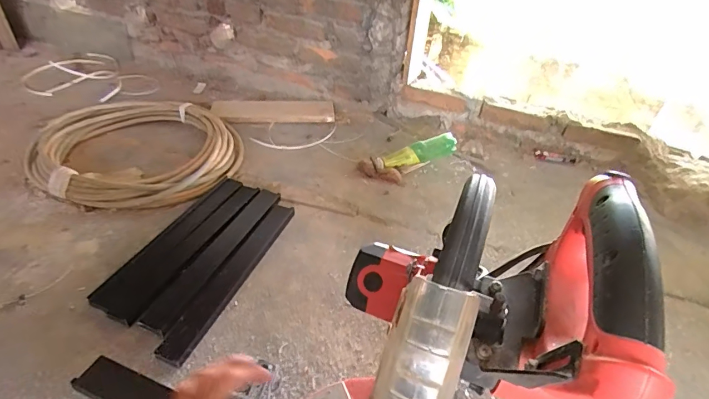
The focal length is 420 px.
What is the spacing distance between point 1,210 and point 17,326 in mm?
331

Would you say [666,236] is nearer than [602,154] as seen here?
Yes

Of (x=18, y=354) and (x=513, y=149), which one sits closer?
(x=18, y=354)

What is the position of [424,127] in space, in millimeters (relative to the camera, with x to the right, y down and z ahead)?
(203, -209, 1230)

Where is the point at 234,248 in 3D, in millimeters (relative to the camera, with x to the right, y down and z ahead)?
(-229, 93, 809)

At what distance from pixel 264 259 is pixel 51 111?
78.3 cm

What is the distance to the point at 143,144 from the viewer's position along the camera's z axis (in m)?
1.083

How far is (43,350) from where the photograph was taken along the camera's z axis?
25.24 inches

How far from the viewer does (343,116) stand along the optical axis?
1.258m

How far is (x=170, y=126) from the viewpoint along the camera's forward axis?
3.736 feet

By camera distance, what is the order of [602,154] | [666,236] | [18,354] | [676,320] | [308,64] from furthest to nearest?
[308,64], [602,154], [666,236], [676,320], [18,354]

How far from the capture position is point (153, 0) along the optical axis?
131.3 centimetres

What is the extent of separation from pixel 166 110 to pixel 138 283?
57.1 centimetres

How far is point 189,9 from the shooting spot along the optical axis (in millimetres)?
1260

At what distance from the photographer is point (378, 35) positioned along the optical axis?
109.9 cm

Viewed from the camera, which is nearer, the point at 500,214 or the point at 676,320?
the point at 676,320

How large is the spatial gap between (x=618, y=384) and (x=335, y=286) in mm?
605

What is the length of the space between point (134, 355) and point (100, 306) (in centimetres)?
11.6

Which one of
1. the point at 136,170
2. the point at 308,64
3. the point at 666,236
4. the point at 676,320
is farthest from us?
the point at 308,64

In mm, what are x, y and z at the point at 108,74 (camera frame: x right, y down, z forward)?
(-766, -389, 1317)

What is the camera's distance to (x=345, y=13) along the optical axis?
1.114 m

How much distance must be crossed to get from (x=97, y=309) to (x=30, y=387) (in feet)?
0.438

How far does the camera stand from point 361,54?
1.172 m
